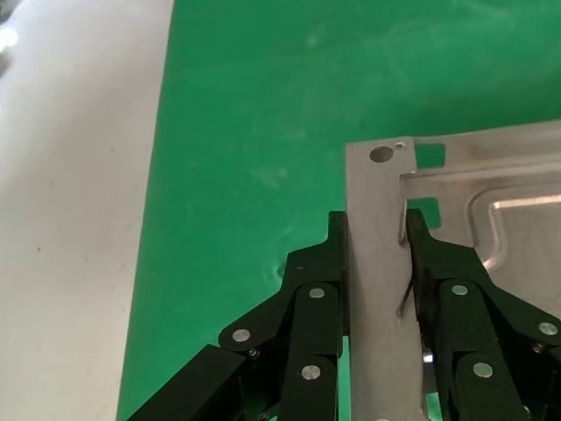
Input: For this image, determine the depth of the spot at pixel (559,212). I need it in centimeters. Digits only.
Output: 17
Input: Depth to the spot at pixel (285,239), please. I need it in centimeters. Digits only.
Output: 22
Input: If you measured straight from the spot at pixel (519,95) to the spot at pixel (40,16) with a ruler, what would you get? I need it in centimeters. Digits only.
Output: 50
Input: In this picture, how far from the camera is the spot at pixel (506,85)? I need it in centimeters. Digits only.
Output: 20
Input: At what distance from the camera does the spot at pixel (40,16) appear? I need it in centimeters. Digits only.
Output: 53
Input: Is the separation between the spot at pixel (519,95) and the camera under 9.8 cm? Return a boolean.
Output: false
